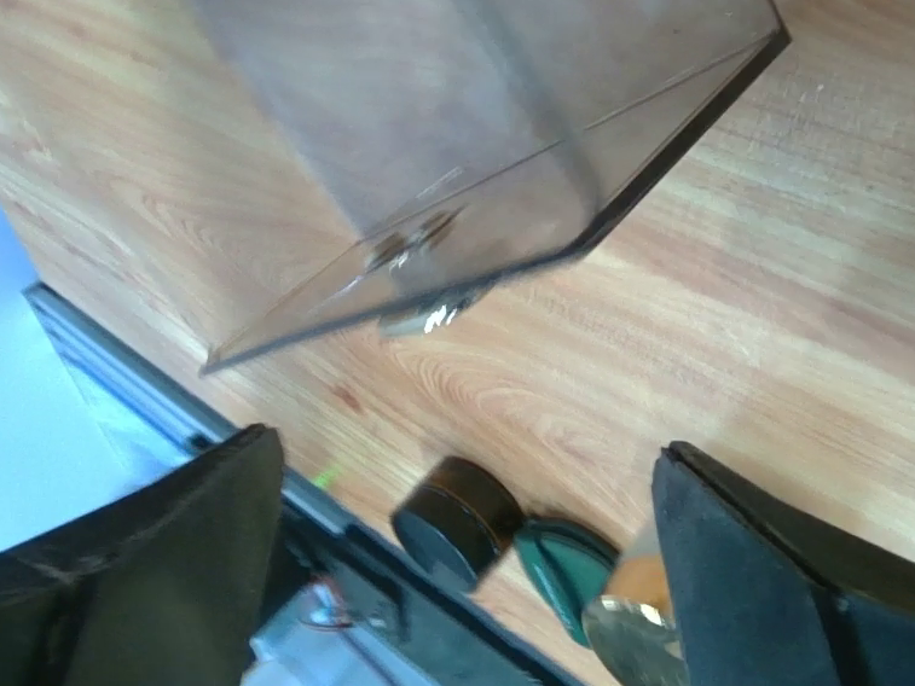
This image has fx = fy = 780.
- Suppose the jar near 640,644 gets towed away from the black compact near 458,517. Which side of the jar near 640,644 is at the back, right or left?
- Left
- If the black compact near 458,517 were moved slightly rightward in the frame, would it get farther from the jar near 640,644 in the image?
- No
